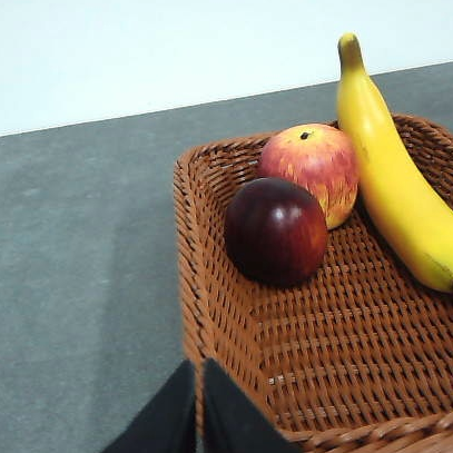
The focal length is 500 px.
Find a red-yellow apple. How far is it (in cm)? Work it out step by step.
Position in the image: (311, 155)
Edges: (275, 135), (356, 195)
Apparent span = √((356 − 275)² + (195 − 135)²) = 101 px
True span ≈ 7.0 cm
Distance = focal length × true span ÷ apparent span = 500 × 7.0 ÷ 101 = 34.7 cm
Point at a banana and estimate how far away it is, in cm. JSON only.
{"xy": [430, 238], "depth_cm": 28.6}
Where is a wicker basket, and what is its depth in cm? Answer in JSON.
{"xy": [390, 375], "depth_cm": 25.7}
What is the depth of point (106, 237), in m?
0.429
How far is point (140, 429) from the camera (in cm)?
8.9
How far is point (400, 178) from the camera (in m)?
0.327
